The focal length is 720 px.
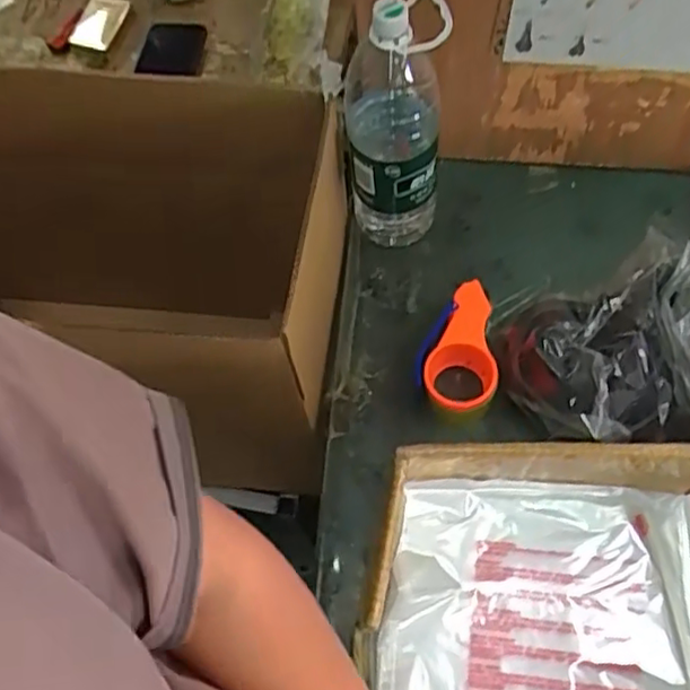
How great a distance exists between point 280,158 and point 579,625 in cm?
61.8

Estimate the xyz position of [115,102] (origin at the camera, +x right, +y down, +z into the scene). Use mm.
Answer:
(-247, -261, 793)

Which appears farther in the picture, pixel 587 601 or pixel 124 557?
pixel 587 601

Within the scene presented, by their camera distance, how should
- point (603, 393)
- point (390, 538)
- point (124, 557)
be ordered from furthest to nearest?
point (603, 393) → point (390, 538) → point (124, 557)

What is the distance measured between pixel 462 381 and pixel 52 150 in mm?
556

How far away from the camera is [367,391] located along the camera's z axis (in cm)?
82.6

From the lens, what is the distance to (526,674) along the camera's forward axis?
0.637 meters

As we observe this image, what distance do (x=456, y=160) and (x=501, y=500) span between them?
45.5 centimetres

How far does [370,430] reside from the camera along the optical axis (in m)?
0.810

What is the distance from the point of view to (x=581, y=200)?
3.047 feet

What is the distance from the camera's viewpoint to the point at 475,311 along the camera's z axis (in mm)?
794

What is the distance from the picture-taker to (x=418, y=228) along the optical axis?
0.884m

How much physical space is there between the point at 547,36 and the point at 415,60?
19.3 centimetres

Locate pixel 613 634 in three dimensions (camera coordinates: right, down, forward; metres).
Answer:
(0.242, 0.260, 0.634)

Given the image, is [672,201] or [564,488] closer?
[564,488]

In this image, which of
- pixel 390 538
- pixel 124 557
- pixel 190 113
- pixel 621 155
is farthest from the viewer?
pixel 621 155

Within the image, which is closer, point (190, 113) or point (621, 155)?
point (190, 113)

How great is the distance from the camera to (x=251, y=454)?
1.010m

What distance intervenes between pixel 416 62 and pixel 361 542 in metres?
0.482

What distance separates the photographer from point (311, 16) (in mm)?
914

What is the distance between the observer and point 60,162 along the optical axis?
882mm

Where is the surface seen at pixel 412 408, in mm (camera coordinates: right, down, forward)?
(75, 70, 790)

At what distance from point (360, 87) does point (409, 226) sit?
0.592ft
